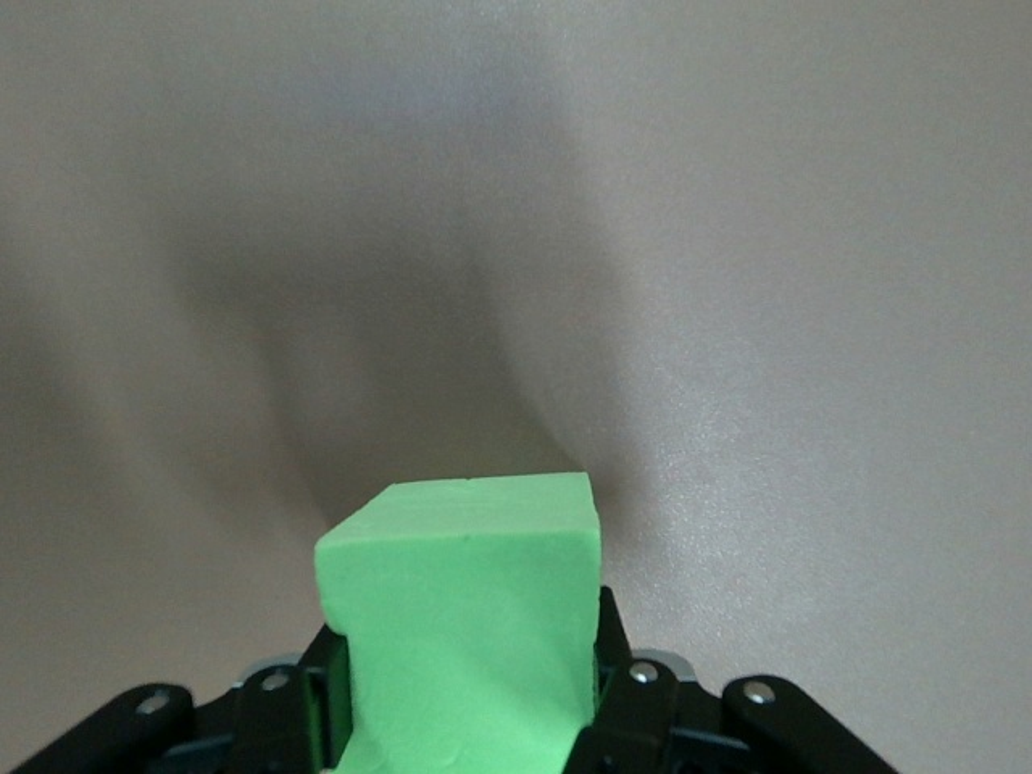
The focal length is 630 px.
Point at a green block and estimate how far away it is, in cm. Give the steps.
Pixel: (460, 584)
Edge pixels: (328, 624), (595, 624)
Apparent span = 595 − 328 = 267 px
Physical span ≈ 5.4 cm
Depth = focal length × physical span ÷ apparent span = 630 × 5.4 ÷ 267 = 12.7 cm
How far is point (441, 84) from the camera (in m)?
0.177
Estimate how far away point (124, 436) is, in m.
0.189
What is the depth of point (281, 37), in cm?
17.8
